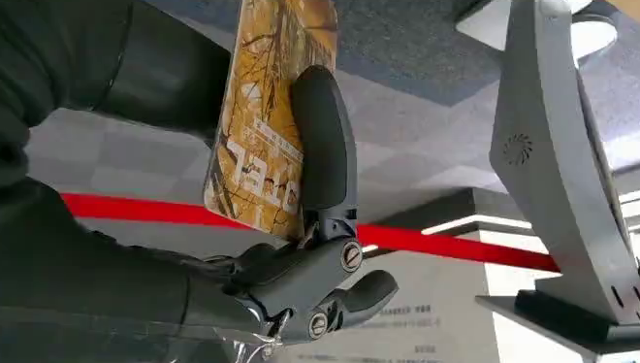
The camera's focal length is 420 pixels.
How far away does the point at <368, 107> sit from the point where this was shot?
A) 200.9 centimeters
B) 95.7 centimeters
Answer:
A
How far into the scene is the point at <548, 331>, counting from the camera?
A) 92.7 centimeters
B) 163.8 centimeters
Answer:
A
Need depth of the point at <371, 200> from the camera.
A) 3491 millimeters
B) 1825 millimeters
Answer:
A
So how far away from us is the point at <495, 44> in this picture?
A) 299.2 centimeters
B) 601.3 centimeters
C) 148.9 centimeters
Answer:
C
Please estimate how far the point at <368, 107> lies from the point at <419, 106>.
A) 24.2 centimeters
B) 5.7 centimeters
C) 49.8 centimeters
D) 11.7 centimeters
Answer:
A
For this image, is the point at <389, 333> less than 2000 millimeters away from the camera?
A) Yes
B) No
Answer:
B
